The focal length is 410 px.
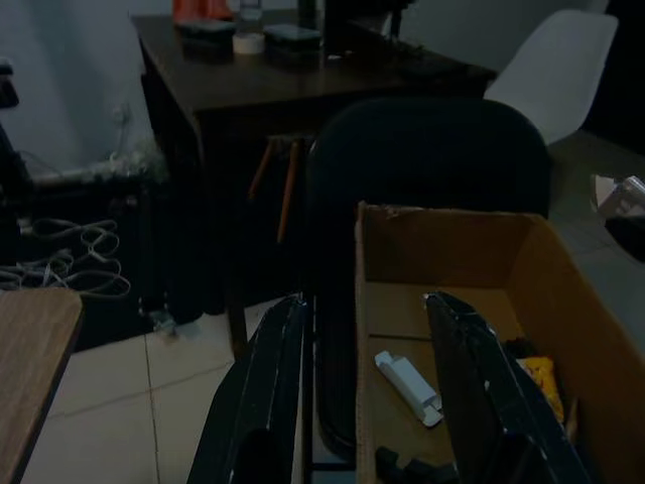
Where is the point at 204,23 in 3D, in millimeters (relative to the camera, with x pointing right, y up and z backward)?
(-315, 559, -1053)

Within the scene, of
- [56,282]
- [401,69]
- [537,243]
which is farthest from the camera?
[56,282]

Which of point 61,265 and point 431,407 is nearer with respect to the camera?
point 431,407

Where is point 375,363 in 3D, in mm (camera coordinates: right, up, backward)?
(75, -188, -625)

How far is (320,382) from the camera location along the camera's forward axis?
2.048 ft

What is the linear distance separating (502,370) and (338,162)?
60.3cm

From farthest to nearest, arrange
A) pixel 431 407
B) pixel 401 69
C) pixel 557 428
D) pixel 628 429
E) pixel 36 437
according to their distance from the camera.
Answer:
pixel 401 69 > pixel 431 407 > pixel 628 429 > pixel 36 437 > pixel 557 428

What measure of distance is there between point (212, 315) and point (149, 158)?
2.337 feet

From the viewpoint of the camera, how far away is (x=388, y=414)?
1.847 ft

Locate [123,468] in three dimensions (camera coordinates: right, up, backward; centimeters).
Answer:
(-42.7, -48.1, -85.8)

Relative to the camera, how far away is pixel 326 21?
114.0 cm

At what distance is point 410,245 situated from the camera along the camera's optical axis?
0.708 metres

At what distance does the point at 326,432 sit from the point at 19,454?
1.367 feet

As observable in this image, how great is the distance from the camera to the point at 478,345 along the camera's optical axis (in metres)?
0.081

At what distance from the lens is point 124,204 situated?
1.508 meters

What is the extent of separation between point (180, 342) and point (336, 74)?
0.792 m

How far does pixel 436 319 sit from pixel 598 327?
52.6 centimetres

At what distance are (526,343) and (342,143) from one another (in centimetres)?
42.2

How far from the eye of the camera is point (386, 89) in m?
0.818

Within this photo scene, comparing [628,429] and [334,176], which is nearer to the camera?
[628,429]

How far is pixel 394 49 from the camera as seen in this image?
1.045m

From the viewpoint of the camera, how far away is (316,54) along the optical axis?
0.995m

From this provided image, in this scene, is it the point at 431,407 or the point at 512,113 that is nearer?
the point at 431,407
